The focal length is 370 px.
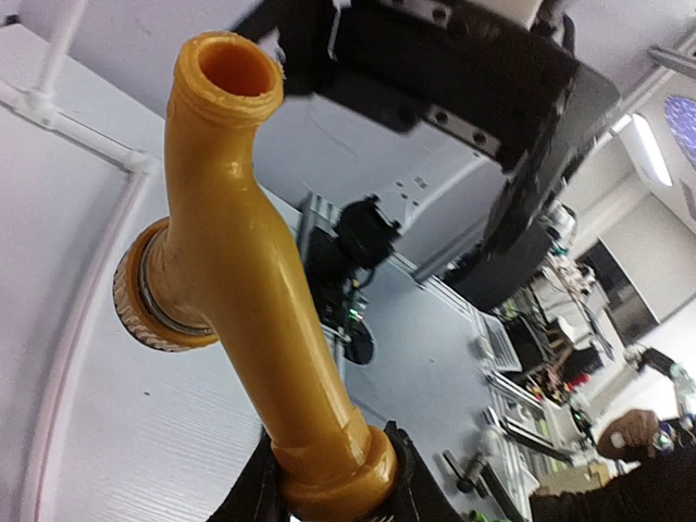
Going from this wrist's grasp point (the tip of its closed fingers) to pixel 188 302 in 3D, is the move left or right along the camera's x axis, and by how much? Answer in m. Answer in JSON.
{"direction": "left", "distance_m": 0.030}

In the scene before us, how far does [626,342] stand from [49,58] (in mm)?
5078

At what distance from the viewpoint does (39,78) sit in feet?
1.07

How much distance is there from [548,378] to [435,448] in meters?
3.04

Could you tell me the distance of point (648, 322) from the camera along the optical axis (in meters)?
3.28

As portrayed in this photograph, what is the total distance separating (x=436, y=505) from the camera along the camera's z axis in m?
0.06

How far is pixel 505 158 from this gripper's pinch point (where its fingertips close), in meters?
0.13

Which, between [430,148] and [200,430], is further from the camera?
[430,148]

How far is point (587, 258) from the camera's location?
4.45 metres

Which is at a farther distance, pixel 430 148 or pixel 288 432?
pixel 430 148

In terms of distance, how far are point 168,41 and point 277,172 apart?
0.32 meters

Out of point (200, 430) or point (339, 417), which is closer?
point (339, 417)

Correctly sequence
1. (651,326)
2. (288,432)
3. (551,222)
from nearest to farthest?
(288,432) → (551,222) → (651,326)

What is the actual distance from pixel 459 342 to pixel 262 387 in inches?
31.40

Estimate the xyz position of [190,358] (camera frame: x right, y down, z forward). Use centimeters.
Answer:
(-15.6, 11.0, 35.9)

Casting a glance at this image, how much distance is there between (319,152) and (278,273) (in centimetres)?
63.0

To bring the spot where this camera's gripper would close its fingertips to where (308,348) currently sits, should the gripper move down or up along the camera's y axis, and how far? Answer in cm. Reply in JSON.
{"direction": "up", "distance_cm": 3.5}

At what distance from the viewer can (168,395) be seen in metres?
0.31

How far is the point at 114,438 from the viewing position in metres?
0.25

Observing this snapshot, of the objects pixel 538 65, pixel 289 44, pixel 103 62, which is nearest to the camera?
pixel 538 65

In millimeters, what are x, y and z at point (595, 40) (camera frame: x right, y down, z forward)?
(460, -383, 476)

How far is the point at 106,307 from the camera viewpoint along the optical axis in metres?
0.32

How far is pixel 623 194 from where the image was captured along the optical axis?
4.13 meters

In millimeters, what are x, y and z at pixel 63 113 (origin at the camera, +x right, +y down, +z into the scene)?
(-369, -188, 378)

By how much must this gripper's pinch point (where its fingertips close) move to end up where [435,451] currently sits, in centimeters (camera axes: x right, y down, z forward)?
(14.8, 25.2, 40.7)

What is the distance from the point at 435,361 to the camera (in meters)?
0.67

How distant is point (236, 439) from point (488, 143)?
13.61 inches
